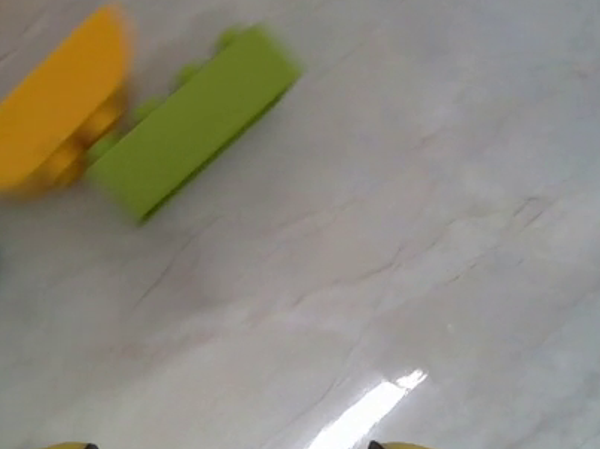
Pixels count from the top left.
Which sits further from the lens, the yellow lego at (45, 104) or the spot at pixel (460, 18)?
The spot at pixel (460, 18)

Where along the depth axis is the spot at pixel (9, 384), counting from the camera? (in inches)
Approx. 7 inches

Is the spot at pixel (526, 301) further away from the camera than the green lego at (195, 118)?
Yes

